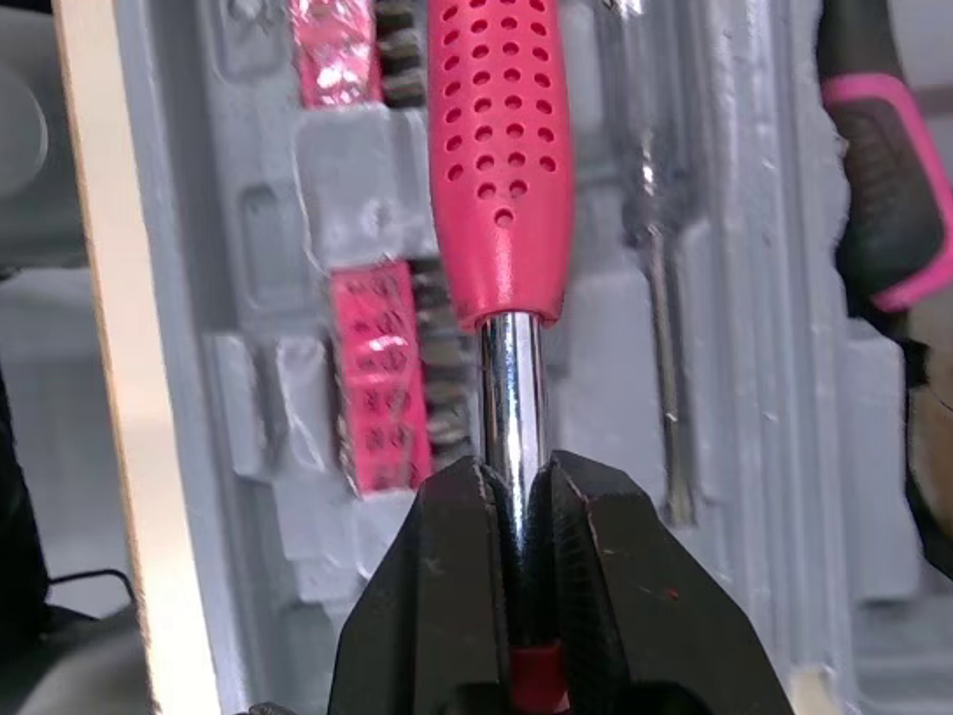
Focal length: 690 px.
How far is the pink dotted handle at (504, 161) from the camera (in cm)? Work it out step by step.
Physical size ≈ 2.2 cm
Opposite edges: (431, 165), (571, 158)
Apparent size = √((571 - 431)² + (165 - 158)²) = 140 px
Distance = focal length · physical size / apparent size = 690 · 2.2 / 140 = 10.8 cm
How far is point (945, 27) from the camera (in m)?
0.126
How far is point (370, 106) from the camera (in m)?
0.135
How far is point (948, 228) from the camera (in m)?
0.123
